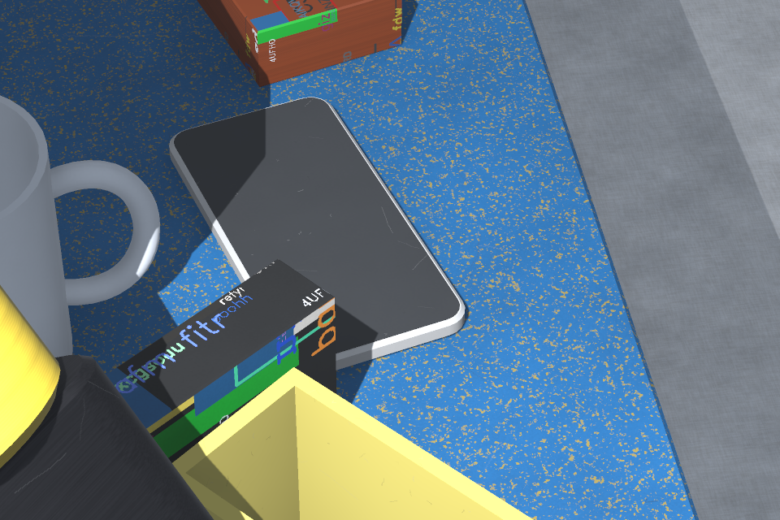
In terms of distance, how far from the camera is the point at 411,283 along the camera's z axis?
86.7cm

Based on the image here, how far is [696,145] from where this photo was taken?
2.247 metres

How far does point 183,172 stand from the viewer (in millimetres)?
917

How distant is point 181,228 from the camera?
0.902m

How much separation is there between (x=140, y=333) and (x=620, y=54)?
155.2 cm

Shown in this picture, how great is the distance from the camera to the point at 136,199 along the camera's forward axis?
2.667 ft

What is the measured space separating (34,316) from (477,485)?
18.7 centimetres

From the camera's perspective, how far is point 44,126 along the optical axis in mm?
949

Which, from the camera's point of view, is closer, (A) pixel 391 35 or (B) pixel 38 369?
(B) pixel 38 369

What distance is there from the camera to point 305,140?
92.9cm

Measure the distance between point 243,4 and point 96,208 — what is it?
0.377ft

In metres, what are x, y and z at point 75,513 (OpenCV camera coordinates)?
(-0.068, 0.055, 0.494)

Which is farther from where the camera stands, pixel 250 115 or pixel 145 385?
pixel 250 115

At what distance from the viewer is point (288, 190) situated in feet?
2.974

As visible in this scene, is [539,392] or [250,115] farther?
[250,115]

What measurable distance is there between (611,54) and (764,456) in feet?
1.860

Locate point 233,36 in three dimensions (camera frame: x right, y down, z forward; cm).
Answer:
(-6.7, -9.6, 97.9)

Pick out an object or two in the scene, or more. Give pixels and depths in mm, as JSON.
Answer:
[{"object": "mug", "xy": [38, 230], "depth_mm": 787}]
